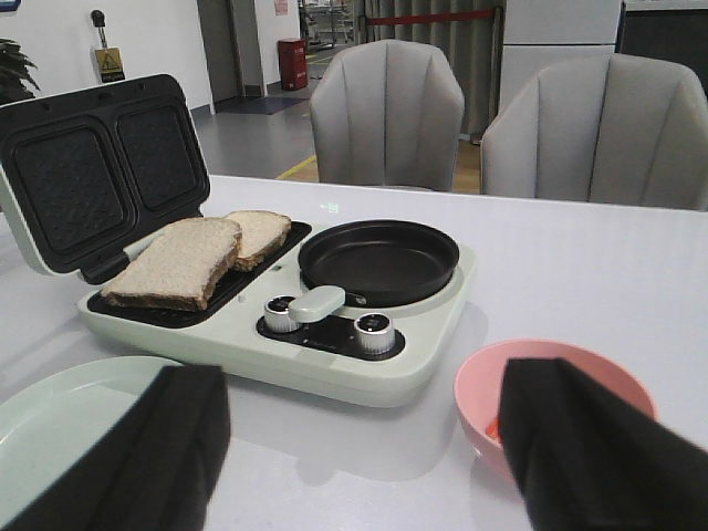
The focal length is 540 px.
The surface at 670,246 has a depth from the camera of 712 millimetres.
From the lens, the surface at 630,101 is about 1190 millimetres away.
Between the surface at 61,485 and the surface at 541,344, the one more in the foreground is the surface at 61,485.
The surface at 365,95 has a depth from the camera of 1783 millimetres.
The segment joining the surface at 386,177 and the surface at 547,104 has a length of 715 millimetres.
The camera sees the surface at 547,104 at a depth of 1247 millimetres.
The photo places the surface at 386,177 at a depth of 1880 millimetres.
